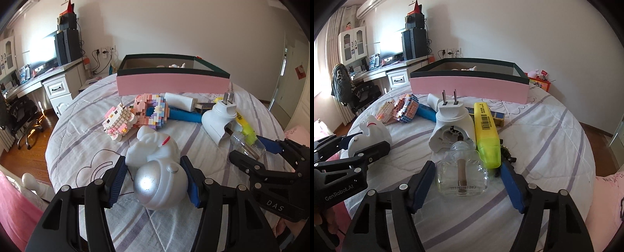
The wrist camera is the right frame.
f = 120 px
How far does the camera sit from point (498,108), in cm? 21.6 cm
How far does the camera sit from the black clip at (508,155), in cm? 12.3 cm
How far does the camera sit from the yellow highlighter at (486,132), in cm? 13.4 cm
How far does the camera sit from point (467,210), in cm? 8.8 cm
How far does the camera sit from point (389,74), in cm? 95.7 cm
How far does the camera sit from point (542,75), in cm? 107.0 cm
